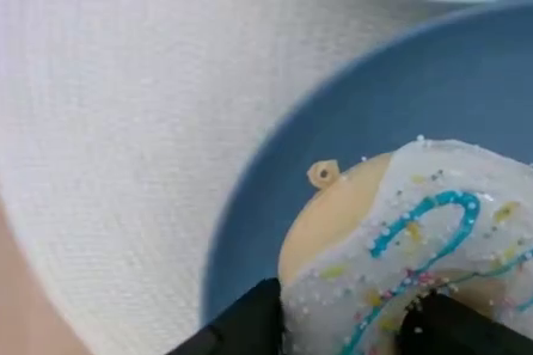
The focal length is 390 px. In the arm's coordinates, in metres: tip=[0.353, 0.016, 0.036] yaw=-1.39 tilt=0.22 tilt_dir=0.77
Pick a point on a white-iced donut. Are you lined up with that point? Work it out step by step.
White-iced donut: at (451, 263)
Spot straight below the gripper: (332, 286)
Gap right in the picture ≈ 0.025 m
Gap up in the picture ≈ 0.015 m
Picture right, in the arm's axes = (cos(yaw), sin(yaw)) = (cos(-1.39), sin(-1.39)) = (0.180, -0.984)
Picture up, in the arm's axes = (-sin(yaw), cos(yaw)) = (0.984, 0.180)
Move = gap right · picture right + gap up · picture up = 0.025 · (0.180, -0.984) + 0.015 · (0.984, 0.180) = (0.019, -0.022) m
Goal = tip + move = (0.353, 0.016) + (0.019, -0.022) = (0.372, -0.006) m
Length of the move = √(0.019² + (-0.022)²) = 0.029 m
Lined up (within 0.02 m)? 0.029 ≥ 0.02, so no
